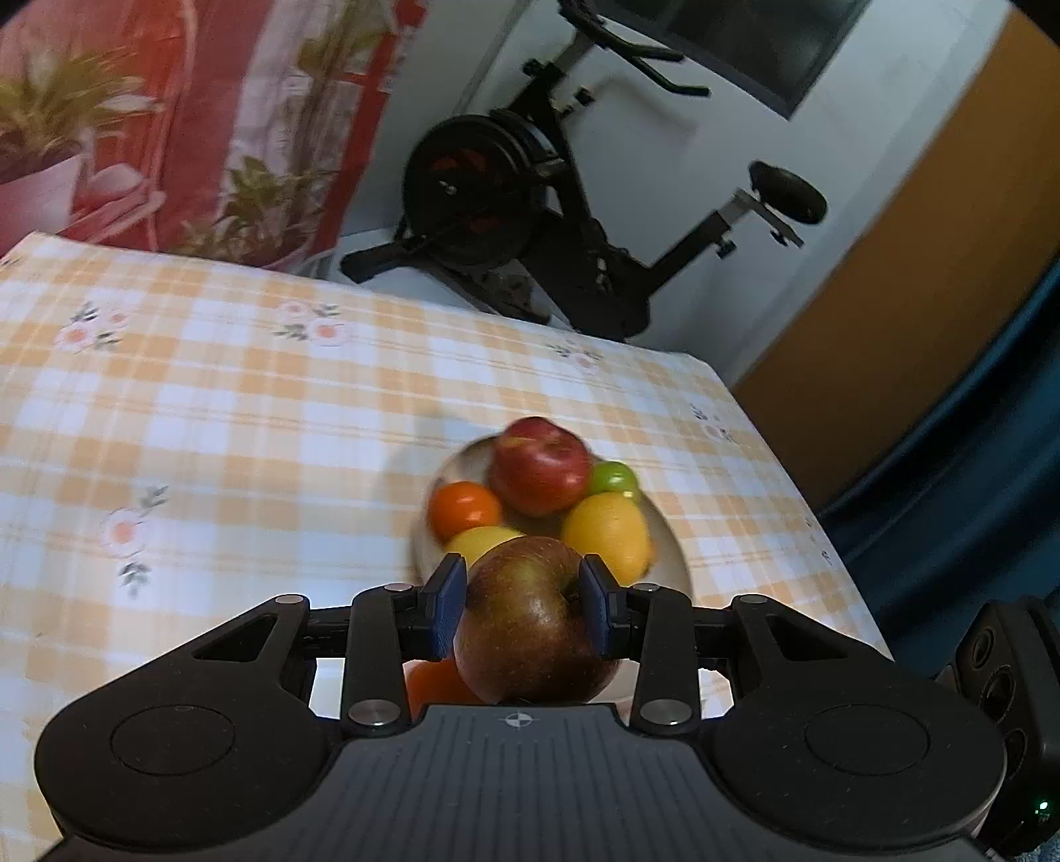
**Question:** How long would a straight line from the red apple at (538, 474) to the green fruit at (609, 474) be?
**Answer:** 6.3 centimetres

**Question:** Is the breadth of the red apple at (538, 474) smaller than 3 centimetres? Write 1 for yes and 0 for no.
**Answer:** 0

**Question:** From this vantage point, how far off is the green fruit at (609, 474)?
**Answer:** 33.5 centimetres

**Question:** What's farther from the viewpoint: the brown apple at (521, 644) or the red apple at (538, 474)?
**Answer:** the red apple

